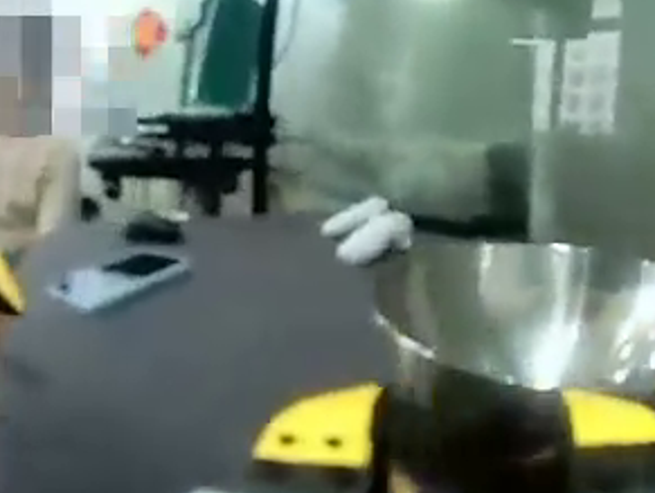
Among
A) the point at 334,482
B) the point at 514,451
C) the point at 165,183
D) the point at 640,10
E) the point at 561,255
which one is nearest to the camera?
the point at 334,482

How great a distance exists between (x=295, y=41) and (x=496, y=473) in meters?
1.52

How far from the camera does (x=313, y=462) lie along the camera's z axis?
0.257 feet

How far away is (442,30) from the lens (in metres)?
0.83

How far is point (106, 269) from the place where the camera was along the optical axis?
49.6 cm

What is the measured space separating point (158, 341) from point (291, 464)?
1.036 ft

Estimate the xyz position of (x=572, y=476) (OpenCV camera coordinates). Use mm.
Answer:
(39, 43, 69)

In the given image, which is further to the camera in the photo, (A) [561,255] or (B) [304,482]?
(A) [561,255]

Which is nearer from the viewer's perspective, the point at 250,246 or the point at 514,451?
the point at 514,451

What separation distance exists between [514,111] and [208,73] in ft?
1.77

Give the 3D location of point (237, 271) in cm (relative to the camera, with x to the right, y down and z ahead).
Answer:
(-10.5, 3.0, 54.1)

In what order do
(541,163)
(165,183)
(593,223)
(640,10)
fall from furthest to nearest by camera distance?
1. (165,183)
2. (541,163)
3. (593,223)
4. (640,10)

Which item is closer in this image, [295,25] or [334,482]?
[334,482]

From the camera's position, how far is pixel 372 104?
3.590 feet

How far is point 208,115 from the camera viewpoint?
0.83 meters

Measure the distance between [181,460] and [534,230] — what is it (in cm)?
64.8

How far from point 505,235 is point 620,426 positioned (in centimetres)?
73.1

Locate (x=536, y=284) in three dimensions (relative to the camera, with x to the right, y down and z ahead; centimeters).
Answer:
(13.9, 2.9, 29.8)

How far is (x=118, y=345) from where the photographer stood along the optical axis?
0.35 m

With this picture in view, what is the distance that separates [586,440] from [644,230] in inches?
22.63

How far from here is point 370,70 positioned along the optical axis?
1.09 m

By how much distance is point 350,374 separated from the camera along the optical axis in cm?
32.9

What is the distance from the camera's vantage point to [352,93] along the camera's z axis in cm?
118.0
